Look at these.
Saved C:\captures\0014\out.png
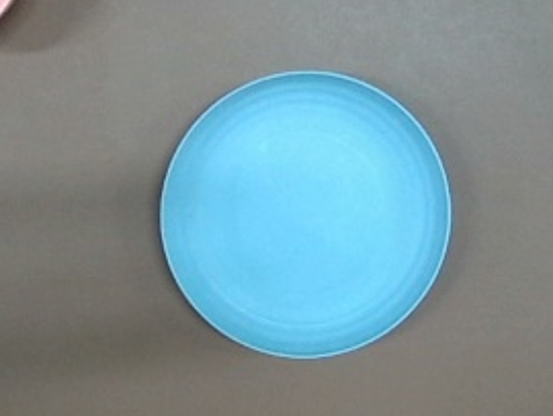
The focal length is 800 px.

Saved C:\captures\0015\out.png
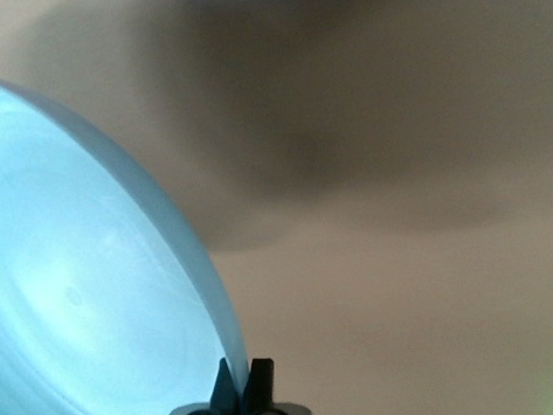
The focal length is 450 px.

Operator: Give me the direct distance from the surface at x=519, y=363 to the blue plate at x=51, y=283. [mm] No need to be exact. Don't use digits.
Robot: three hundred forty-six millimetres
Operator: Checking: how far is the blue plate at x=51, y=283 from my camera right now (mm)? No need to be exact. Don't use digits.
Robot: one hundred eighty-two millimetres
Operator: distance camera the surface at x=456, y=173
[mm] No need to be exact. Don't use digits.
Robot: two hundred forty-seven millimetres
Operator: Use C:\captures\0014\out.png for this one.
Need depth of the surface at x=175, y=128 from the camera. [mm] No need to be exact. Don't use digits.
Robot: five hundred fifty-eight millimetres
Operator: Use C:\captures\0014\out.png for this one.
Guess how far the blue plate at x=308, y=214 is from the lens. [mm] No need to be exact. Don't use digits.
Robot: five hundred sixty-two millimetres
